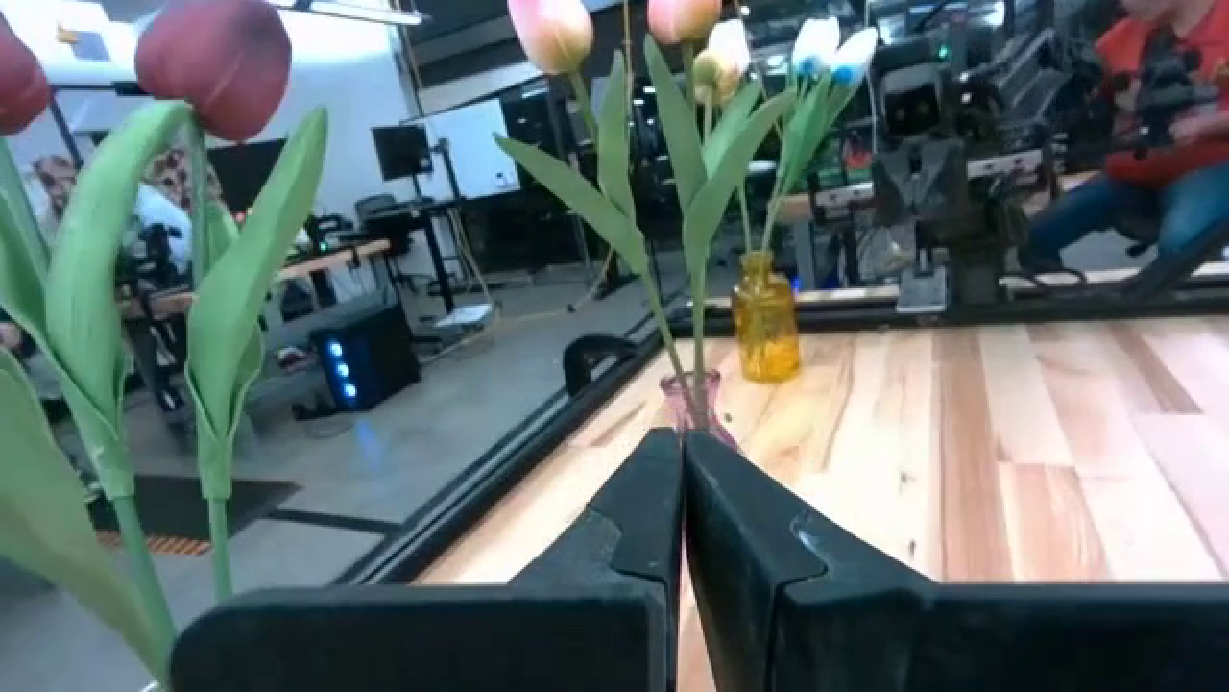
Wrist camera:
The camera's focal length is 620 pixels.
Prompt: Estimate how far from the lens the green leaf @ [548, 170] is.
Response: It's 301 mm away.

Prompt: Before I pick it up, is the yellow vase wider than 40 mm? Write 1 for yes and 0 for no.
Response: 1

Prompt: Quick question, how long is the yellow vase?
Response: It's about 133 mm long.

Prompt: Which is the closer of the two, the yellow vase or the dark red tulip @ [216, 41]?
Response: The dark red tulip is the nearer one.

